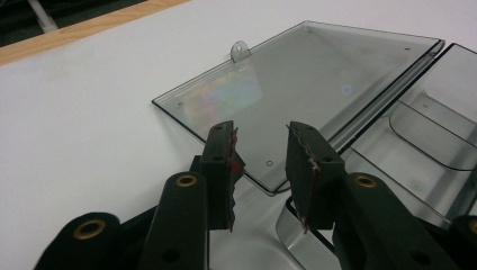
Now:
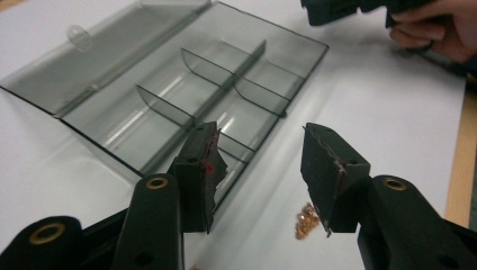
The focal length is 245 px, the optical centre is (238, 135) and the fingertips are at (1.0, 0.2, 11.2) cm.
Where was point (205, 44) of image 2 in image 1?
[413, 96]
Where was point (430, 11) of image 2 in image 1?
out of view
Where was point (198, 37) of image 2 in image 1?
[414, 87]
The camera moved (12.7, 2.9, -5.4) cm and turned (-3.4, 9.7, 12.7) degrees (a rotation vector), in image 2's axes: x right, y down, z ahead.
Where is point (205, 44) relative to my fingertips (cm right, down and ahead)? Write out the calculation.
Match in image 1: (413, 96)
Lens distortion: small
Without the rotation = (413, 96) rotated by (3.4, -9.7, -12.7) degrees = (346, 55)
Shift in x = 346 − 205 = 141 px
Pixels from centre = 346 − 238 = 108 px
Depth = (focal length × move right − pixels from centre × move ahead) / shift = (245 × 12.7 − 108 × (-5.4)) / 141 = (3111.5 − (-583.2)) / 141 = 3694.7 / 141 = 26.2 cm
Right of the camera = (x − centre x) × depth / focal length = (205 − 238) × 26.2 / 245 = -3.5 cm
Down from the camera = (y − centre y) × depth / focal length = (44 − 135) × 26.2 / 245 = -9.7 cm
Offset = (right, down, depth) − fingertips = (-3.5, -9.7, 26.2) − (1.0, 0.2, 11.2) = (-4.5, -9.9, 15.0) cm
Would closing now pinch that exact spot? no
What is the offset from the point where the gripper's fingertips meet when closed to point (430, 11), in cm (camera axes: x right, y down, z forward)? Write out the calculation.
Match in image 1: out of view, so can't triangulate
Estimated depth ≈ 20.8 cm
Right of the camera = (x − centre x) × depth / focal length = (430 − 238) × 20.8 / 245 = 16.3 cm
Down from the camera = (y − centre y) × depth / focal length = (11 − 135) × 20.8 / 245 = -10.5 cm
Offset = (right, down, depth) − fingertips = (16.3, -10.5, 20.8) − (1.0, 0.2, 11.2) = (15.3, -10.7, 9.6) cm
Would closing now pinch that exact spot? no
